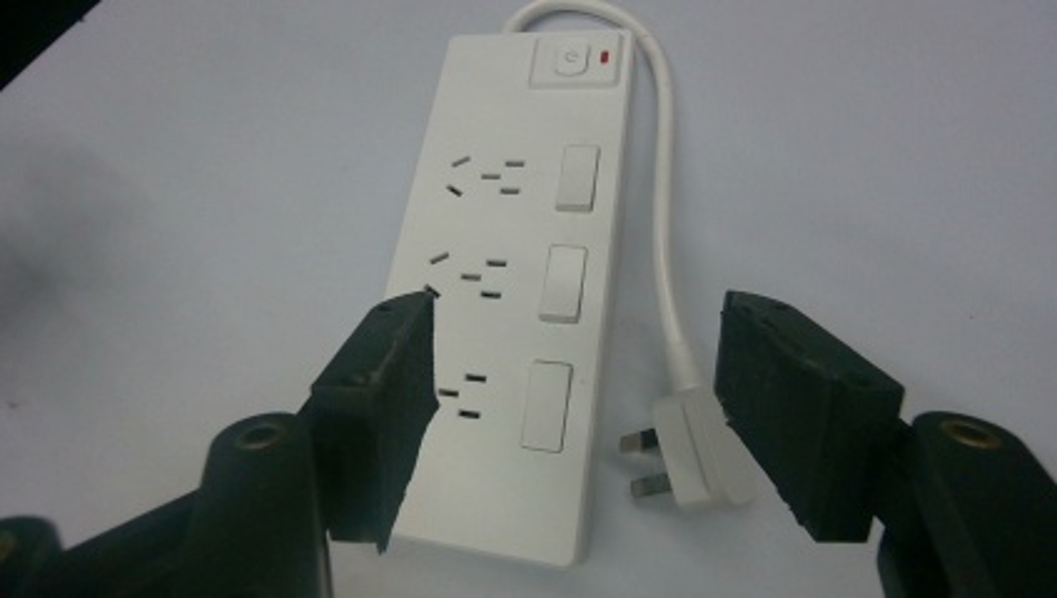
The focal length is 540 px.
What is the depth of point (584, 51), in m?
0.229
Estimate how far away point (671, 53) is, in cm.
25.0
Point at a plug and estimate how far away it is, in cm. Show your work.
Location: (709, 479)
Edges: (672, 396), (700, 508)
Apparent size = √((700 − 672)² + (508 − 396)²) = 115 px
Physical size ≈ 3.2 cm
Depth = focal length × physical size ÷ apparent size = 540 × 3.2 ÷ 115 = 15.0 cm
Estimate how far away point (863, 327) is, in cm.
19.1
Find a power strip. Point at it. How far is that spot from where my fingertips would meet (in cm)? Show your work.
Where the fingertips would meet: at (570, 340), depth ≈ 11.2 cm
Power strip: at (512, 218), depth ≈ 21.1 cm
Forward = object depth − fingertip depth = 21.1 − 11.2 = 9.9 cm
Right of the fingertips ≈ -1.4 cm
Down from the fingertips ≈ -4.0 cm
Straight-line distance = √(forward² + right² + down²) = √(9.9² + (-1.4)² + (-4.0)²) = 10.8 cm
